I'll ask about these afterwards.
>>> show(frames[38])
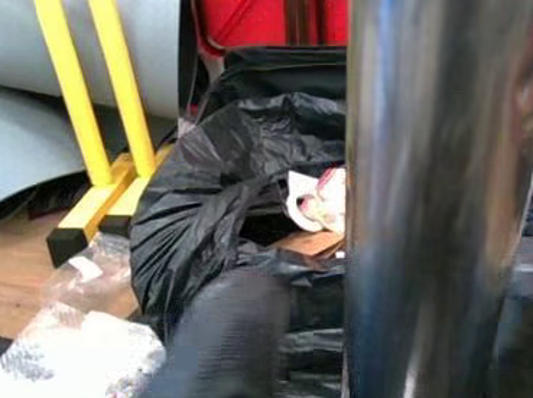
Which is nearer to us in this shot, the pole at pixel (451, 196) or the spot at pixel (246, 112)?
the pole at pixel (451, 196)
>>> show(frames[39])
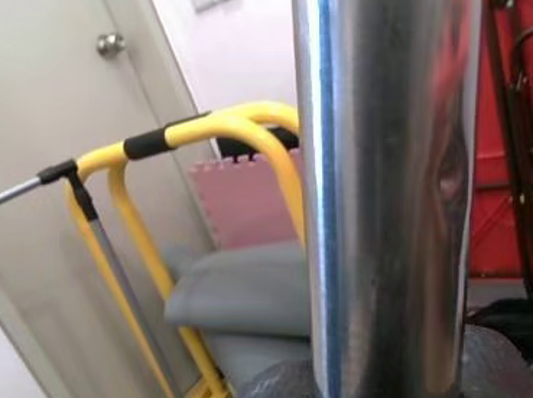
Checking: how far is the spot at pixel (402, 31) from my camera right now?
about 7.0 cm
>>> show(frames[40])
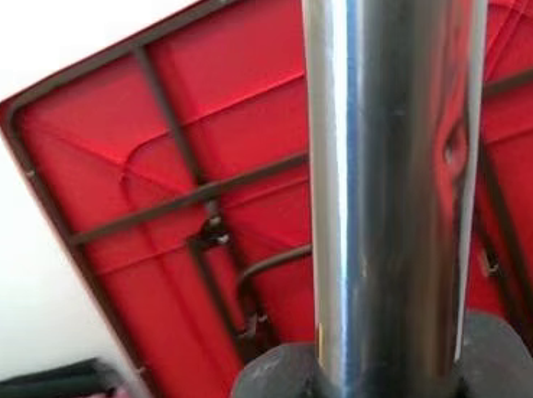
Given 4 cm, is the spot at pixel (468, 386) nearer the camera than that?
nope
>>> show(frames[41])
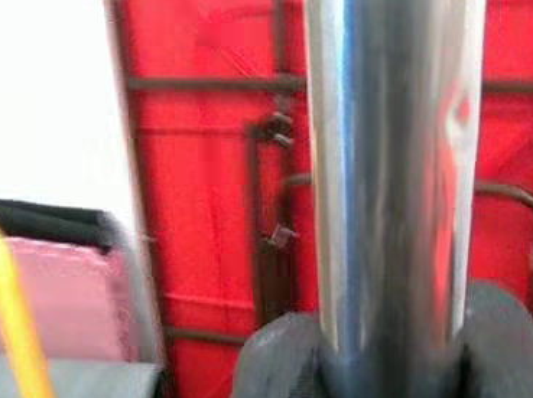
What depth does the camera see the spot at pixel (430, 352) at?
about 6.6 cm
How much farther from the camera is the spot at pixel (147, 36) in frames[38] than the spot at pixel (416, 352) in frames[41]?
100.4 cm
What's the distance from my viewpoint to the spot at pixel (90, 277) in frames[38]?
about 91.9 cm
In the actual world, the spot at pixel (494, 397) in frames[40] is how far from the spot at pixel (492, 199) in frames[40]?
about 71.9 cm
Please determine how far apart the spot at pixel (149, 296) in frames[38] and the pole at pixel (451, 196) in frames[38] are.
about 58.4 cm
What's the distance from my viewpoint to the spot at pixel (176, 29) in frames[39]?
about 154.5 cm
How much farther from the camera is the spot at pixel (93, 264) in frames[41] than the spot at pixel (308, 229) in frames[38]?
27.9 cm
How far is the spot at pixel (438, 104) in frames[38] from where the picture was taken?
about 7.5 cm
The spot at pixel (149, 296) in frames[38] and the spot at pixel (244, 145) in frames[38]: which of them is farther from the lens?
the spot at pixel (244, 145) in frames[38]
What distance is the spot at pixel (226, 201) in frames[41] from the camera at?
about 91.4 cm
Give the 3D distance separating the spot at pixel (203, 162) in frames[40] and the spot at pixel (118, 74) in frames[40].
about 16.7 cm
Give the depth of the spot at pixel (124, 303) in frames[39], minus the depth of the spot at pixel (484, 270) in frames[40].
60.2 cm
